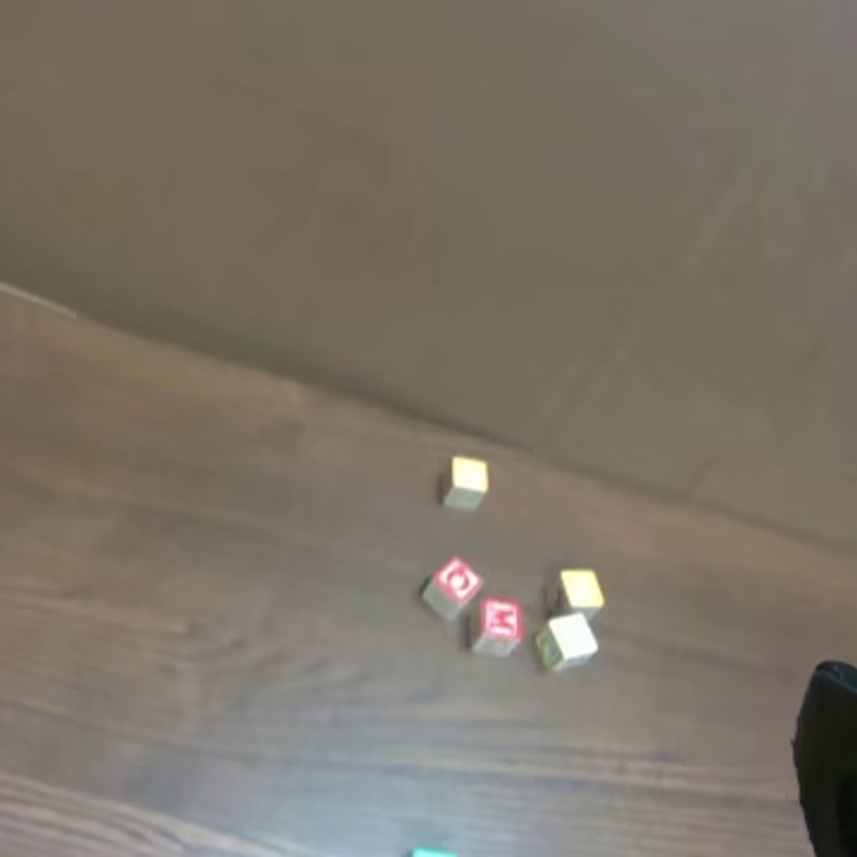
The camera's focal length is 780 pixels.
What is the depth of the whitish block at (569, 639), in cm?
58.8
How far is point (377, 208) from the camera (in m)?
0.586
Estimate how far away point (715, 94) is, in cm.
47.8
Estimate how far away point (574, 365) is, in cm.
65.4
